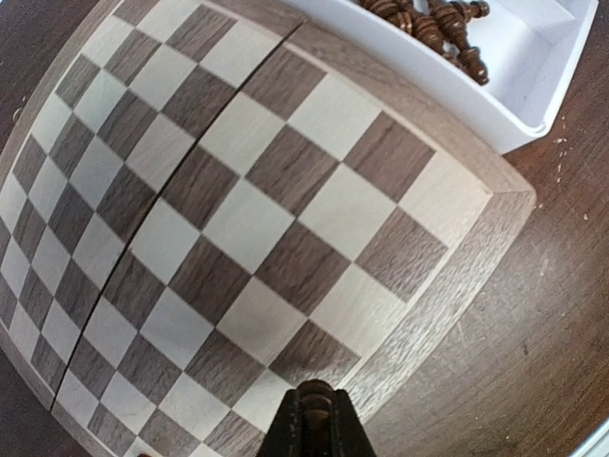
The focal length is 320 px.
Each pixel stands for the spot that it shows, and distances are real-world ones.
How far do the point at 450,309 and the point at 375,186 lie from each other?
0.210ft

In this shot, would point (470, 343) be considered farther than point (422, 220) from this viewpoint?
Yes

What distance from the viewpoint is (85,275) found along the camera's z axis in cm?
14.1

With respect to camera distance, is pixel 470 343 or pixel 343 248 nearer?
pixel 343 248

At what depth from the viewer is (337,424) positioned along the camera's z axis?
2.83 inches

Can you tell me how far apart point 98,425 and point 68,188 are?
0.142m

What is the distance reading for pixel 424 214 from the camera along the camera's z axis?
0.131m

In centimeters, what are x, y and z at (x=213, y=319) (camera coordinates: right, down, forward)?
(-4.5, 3.7, 13.7)

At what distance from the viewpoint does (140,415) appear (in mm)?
140

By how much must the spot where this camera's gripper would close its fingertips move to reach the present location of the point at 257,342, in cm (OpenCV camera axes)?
(-2.6, -0.7, 4.3)

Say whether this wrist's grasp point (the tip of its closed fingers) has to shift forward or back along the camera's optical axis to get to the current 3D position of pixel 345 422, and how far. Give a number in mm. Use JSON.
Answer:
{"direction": "back", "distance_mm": 21}

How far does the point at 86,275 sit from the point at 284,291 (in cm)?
10.9

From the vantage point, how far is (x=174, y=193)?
13.7cm

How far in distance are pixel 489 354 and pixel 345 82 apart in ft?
0.527

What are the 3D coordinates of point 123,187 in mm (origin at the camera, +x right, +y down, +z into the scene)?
(-94, -25, 139)

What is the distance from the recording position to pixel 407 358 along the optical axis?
0.132 m

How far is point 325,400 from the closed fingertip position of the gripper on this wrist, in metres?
0.015

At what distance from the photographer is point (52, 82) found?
145 millimetres

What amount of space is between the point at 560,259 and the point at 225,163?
19.1 centimetres

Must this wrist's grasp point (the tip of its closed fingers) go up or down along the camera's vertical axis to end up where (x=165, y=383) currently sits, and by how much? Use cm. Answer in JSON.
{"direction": "down", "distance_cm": 2.0}

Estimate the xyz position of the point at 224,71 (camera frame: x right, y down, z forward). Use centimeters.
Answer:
(-4.3, -7.9, 13.6)

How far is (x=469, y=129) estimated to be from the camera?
0.129 meters

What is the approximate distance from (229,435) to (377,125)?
0.539 ft

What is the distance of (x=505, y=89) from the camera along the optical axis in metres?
0.147

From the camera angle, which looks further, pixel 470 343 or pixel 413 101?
pixel 470 343
